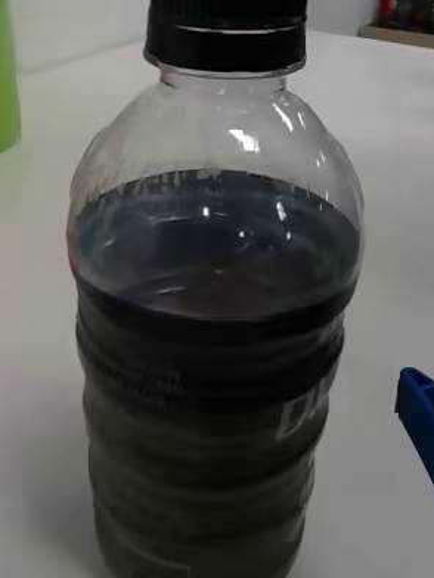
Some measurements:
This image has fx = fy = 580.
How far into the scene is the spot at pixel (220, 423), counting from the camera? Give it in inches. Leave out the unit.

5.1

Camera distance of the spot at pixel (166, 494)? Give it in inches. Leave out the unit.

5.8

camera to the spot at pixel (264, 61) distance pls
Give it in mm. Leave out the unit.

102

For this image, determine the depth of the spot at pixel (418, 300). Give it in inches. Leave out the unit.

12.5

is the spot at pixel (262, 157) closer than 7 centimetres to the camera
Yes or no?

no

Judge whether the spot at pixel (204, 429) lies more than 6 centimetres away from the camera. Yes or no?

yes

